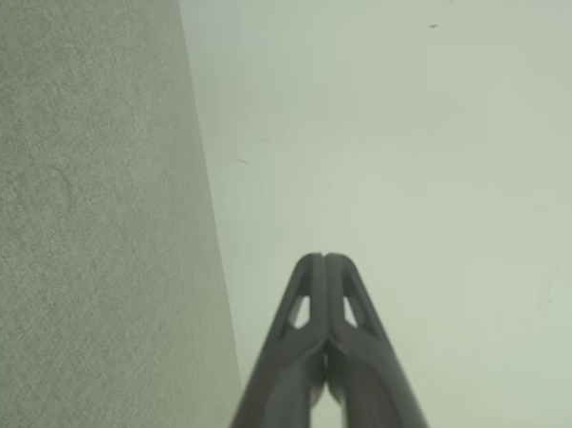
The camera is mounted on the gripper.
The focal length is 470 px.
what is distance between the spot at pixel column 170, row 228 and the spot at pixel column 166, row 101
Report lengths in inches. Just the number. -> 3.6
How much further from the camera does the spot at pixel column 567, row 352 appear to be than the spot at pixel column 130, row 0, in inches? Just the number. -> 12.0
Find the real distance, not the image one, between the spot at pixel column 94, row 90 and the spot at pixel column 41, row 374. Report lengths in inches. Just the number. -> 5.5
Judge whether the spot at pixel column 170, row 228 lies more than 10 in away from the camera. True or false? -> True.
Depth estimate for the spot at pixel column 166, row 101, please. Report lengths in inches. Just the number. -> 13.3
